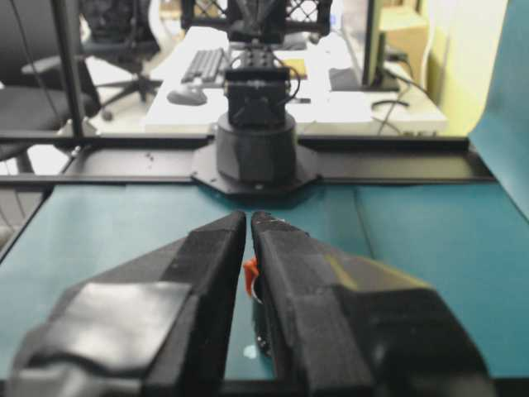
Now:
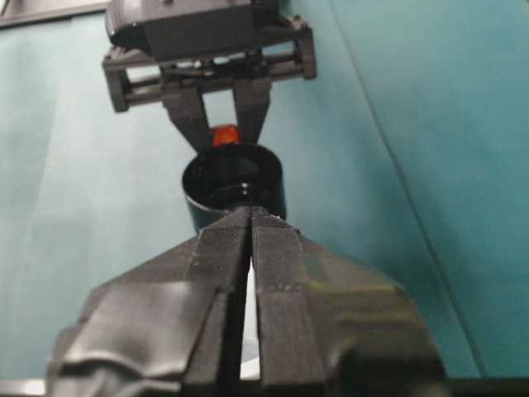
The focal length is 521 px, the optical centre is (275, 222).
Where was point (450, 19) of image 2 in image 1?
[464, 236]
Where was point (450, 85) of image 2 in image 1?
[463, 296]
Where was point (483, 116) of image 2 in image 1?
[493, 329]
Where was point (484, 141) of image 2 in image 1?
[494, 352]
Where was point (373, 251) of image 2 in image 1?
out of view
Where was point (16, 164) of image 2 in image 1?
[50, 305]
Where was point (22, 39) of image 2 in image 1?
[80, 194]
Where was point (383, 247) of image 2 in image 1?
out of view
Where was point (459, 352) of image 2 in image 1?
out of view
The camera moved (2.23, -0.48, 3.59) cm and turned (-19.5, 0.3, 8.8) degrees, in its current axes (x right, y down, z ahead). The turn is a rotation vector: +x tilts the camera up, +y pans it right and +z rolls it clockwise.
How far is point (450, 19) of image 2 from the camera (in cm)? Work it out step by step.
Match in image 1: (464, 236)
Lens distortion: small
With the camera's turn undone = (464, 236) rotated by (19.5, -0.3, -8.8) degrees = (458, 22)
Parallax in x = 458 - 450 = 8 px, too small to triangulate
Depth: about 67.0 cm
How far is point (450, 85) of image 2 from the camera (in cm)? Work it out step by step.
Match in image 1: (463, 296)
Lens distortion: small
With the camera's turn undone = (463, 296) rotated by (19.5, -0.3, -8.8) degrees = (459, 87)
Parallax in x = 459 - 450 = 9 px, too small to triangulate
Depth: about 57.2 cm
